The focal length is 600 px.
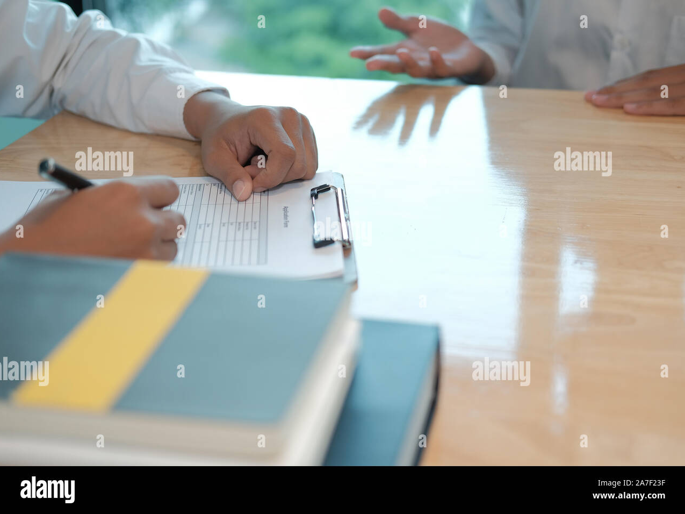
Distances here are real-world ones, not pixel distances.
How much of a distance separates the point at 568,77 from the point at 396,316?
1.04 metres

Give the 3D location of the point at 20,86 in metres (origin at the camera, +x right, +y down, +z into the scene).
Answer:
(-0.50, -0.26, 0.94)

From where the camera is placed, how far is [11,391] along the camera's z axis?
30 cm

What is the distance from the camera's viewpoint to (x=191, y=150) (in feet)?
2.68

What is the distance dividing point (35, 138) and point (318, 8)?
375 centimetres

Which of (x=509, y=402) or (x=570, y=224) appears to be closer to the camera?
(x=509, y=402)

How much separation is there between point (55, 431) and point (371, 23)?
4.26 meters

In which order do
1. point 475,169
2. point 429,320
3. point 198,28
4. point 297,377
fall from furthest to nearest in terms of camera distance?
point 198,28 → point 475,169 → point 429,320 → point 297,377

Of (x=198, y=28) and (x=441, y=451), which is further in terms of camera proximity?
(x=198, y=28)

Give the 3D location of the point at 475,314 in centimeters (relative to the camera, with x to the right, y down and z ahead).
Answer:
(11, 5, 51)

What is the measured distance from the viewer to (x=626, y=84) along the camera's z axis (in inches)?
38.2

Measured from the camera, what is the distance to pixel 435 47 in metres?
1.21

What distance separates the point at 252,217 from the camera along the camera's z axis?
0.63 meters

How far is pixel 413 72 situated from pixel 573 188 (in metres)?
0.48

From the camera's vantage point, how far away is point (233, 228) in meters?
0.60

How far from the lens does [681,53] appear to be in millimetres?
1173

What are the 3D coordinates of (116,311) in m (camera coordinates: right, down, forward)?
(-0.13, 0.03, 0.35)

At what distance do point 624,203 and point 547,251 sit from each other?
0.16 meters

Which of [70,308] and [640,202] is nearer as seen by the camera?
[70,308]

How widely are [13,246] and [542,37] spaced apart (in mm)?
1219

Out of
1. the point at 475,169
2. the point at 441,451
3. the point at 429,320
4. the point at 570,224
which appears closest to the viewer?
the point at 441,451

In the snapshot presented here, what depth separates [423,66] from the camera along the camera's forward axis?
1100 mm

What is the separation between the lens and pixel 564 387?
1.44ft
